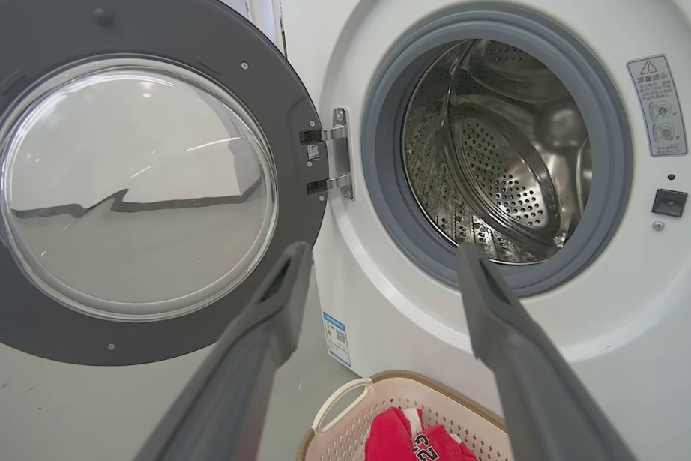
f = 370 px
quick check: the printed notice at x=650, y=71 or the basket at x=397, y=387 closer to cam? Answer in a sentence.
Weighing the printed notice at x=650, y=71 against the basket at x=397, y=387 for camera distance, the nearer is the printed notice.
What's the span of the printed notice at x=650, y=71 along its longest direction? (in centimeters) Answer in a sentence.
The span of the printed notice at x=650, y=71 along its longest direction is 8 cm.
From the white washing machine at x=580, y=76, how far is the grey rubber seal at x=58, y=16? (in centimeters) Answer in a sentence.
Going straight from the white washing machine at x=580, y=76 to the grey rubber seal at x=58, y=16 covers 50 cm.
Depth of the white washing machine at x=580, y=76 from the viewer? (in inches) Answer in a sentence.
The depth of the white washing machine at x=580, y=76 is 13 in.
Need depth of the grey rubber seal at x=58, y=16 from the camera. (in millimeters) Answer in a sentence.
The estimated depth of the grey rubber seal at x=58, y=16 from the camera is 345 mm.
